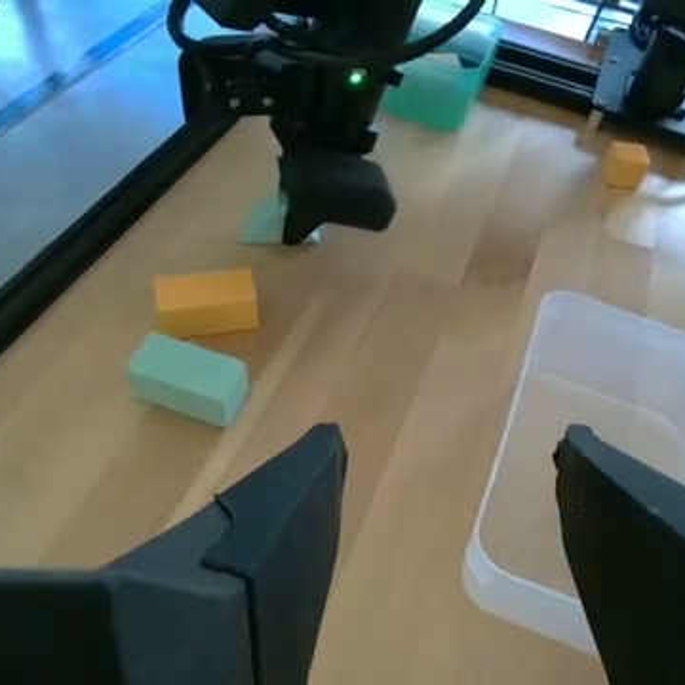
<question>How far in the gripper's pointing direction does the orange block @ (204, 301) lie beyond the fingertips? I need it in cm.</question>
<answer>28.1 cm or so.</answer>
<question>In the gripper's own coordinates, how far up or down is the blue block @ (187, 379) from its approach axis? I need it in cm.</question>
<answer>For the arm to point straight at the blue block @ (187, 379), its up/down shift in the gripper's own frame is 8.1 cm down.</answer>
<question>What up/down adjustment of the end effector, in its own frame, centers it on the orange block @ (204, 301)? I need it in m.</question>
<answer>In the tool frame, the vertical correction needed to align with the orange block @ (204, 301) is 0.049 m down.</answer>
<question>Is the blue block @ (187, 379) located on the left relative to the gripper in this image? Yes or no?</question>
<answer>Yes.</answer>
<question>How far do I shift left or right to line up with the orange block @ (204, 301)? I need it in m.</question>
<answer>Roughly 0.131 m left for the orange block @ (204, 301).</answer>
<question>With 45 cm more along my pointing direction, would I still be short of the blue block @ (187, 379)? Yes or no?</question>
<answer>No.</answer>
